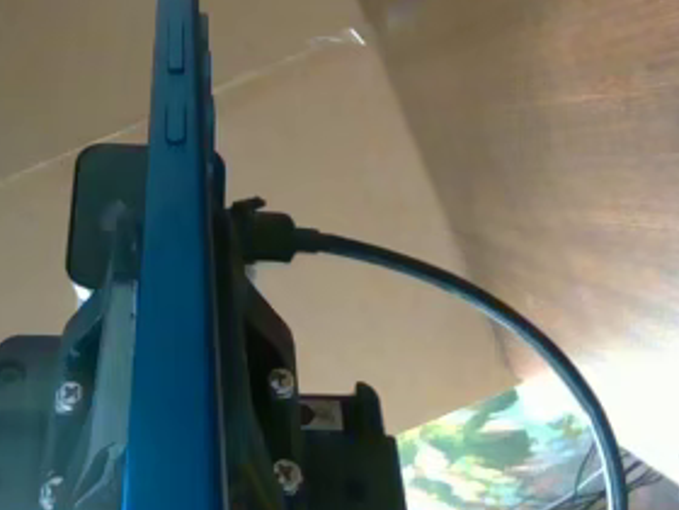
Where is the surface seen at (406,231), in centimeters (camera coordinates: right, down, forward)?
(6.5, -2.5, 85.2)

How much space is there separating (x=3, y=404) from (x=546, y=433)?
9.024 feet

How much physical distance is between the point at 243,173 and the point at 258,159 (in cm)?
2.1

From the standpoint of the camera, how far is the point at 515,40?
522 millimetres

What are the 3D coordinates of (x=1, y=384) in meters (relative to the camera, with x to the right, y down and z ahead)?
(-0.083, 0.032, 0.184)

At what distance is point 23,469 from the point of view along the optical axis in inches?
6.91

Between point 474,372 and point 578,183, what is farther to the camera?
point 474,372

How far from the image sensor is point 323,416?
199mm

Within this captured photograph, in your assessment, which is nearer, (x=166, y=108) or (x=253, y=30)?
(x=166, y=108)

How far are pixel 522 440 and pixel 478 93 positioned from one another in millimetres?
2324

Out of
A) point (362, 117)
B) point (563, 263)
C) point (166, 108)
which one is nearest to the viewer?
point (166, 108)

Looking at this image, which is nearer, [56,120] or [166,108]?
[166,108]

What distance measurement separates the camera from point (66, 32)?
75.3 centimetres

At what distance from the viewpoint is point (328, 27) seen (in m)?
0.806

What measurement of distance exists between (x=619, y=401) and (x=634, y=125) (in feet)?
0.843

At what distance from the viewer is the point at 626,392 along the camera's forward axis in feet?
1.976

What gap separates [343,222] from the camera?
0.839m

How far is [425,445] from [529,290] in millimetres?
2132

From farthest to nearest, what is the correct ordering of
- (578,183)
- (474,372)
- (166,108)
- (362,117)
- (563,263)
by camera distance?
(474,372) > (362,117) > (563,263) > (578,183) > (166,108)

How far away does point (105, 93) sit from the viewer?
769 millimetres

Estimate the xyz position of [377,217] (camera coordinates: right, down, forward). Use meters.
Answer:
(0.035, -0.040, 0.845)

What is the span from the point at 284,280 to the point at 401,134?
0.195 metres

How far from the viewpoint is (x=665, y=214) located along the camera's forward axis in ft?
1.481
